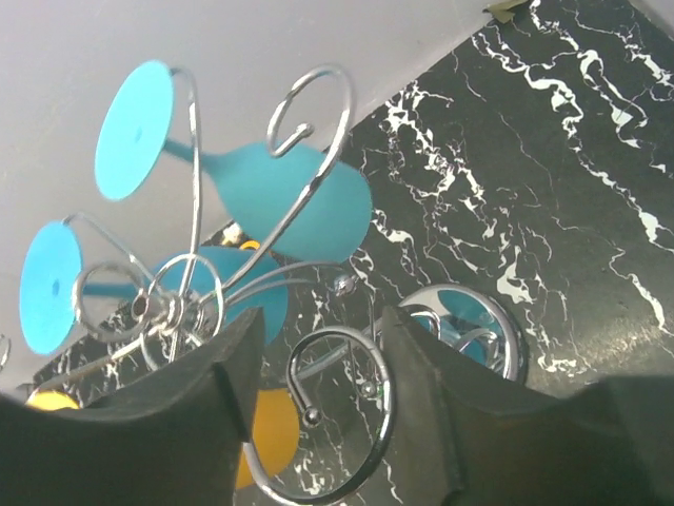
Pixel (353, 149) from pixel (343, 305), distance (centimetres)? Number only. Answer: 20.5
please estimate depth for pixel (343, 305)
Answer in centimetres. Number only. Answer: 54.3
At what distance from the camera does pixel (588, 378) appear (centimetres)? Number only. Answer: 39.2
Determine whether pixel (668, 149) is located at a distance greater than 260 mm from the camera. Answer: Yes.
